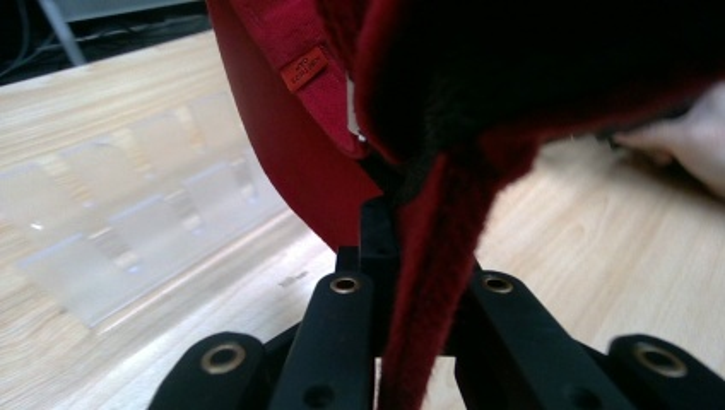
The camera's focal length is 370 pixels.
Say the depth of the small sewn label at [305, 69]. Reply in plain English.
Maybe 5.3 inches.
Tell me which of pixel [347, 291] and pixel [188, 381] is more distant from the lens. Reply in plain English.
It's pixel [347, 291].
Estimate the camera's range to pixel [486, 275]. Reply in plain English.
Depth: 3.2 inches.
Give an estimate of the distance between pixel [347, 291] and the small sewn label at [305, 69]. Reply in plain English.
Just about 3.6 inches.
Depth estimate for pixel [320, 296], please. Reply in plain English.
Depth: 2.8 inches.
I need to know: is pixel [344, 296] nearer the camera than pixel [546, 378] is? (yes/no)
No
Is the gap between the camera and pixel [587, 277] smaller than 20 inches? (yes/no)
Yes
